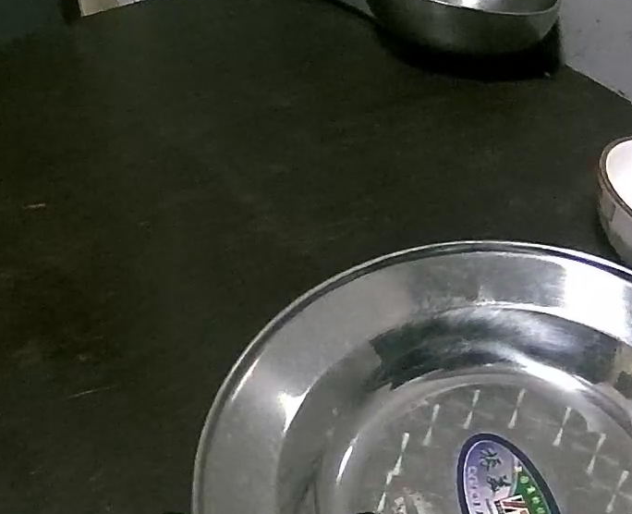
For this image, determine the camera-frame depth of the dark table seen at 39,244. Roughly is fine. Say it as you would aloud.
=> two hundred seventy-seven millimetres
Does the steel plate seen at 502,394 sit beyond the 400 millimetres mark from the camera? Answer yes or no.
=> no
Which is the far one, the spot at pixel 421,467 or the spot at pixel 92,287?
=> the spot at pixel 92,287
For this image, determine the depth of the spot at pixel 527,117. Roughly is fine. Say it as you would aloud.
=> three hundred sixty-nine millimetres
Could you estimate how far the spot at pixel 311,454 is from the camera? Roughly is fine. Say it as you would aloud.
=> one hundred seventy-two millimetres
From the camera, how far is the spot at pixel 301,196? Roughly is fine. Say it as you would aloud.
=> three hundred four millimetres
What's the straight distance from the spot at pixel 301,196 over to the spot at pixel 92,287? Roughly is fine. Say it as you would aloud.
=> one hundred millimetres
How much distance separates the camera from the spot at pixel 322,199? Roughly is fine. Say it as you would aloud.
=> three hundred two millimetres
